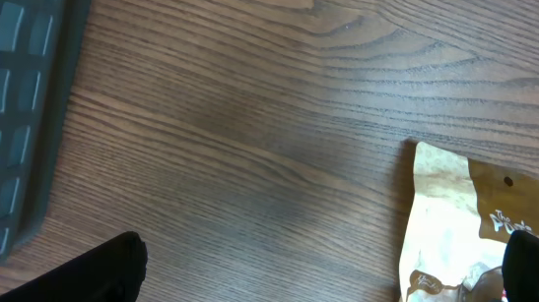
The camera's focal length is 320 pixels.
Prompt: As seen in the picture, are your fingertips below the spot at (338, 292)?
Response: No.

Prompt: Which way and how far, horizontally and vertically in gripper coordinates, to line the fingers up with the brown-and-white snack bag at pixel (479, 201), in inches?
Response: You'd move 4.5 in right and 2.6 in down.

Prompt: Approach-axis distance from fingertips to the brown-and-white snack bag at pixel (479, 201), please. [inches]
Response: I'd say 4.4 in.

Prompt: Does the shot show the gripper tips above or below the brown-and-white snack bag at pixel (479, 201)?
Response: In the shot, the gripper tips are below the brown-and-white snack bag at pixel (479, 201).

